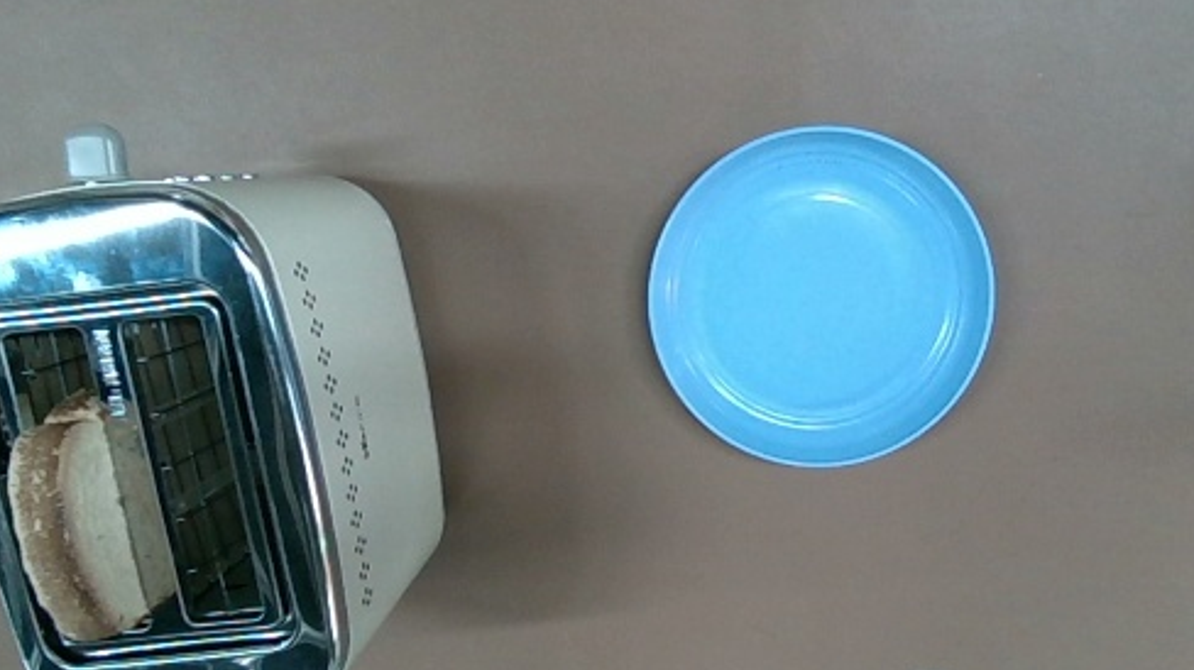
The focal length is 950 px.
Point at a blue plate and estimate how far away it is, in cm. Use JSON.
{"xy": [823, 272], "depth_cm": 55.6}
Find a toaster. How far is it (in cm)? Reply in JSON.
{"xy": [231, 309], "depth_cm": 39.4}
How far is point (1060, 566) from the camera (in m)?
0.597
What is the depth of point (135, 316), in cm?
39.5
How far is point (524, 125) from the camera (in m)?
0.554
